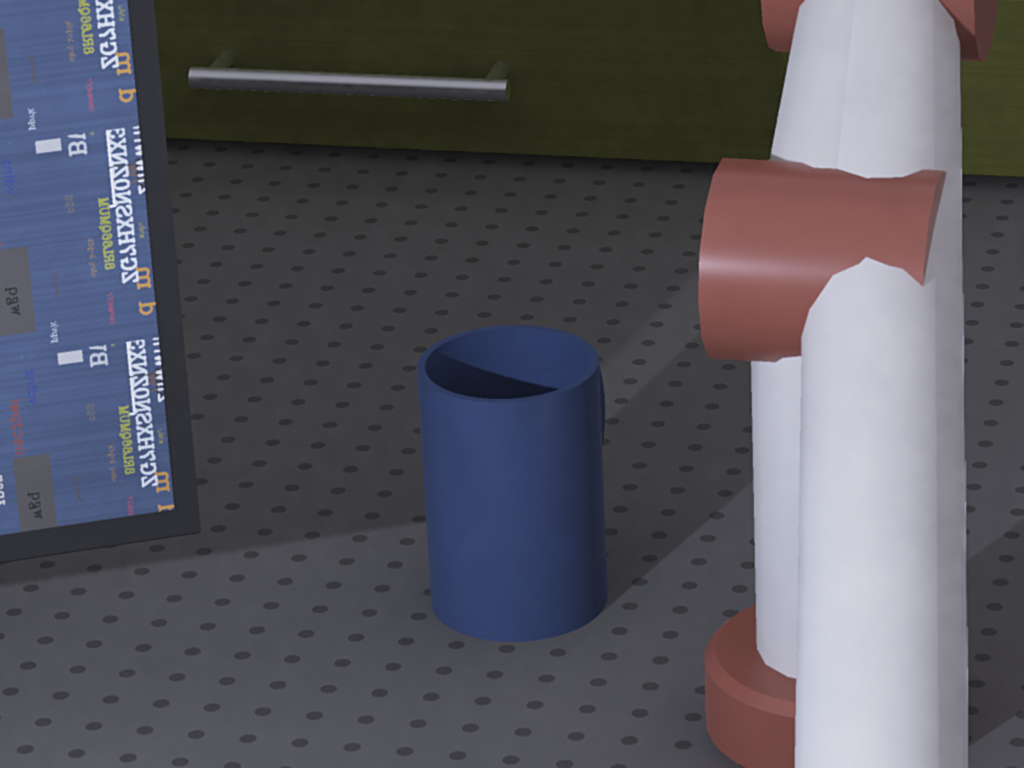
[request] Check whether the distance from the camera to the mug @ (514, 481) is below 0.72 meters. Yes or no?
[reply] No
[request] Which object, point (875, 733) or point (543, 332), has more distance to the camera?
[reply] Depth comparison of point (875, 733) and point (543, 332): the farther is point (543, 332).
[request] Find the real distance, not the image one, between point (104, 470) and point (875, 733).
[reply] The straight-line distance between point (104, 470) and point (875, 733) is 0.32 meters.
[request] So how far away from us is point (873, 243) in this picture?
[reply] The z-distance from the camera to point (873, 243) is 1.32 meters.
[request] Is point (476, 575) nearer to the camera than point (993, 238), or the other way round?
[reply] When point (993, 238) and point (476, 575) are compared by distance to the camera, the closer is point (476, 575).
[request] Tell me how far into the scene point (878, 739) sits, measured from the camera.
[reply] Measured from the camera, point (878, 739) is 1.22 meters away.
[request] Judging from the image, how far is the mug @ (514, 481) from point (993, 238)?
[reply] The 3D distance between the mug @ (514, 481) and point (993, 238) comes to 0.44 meters.
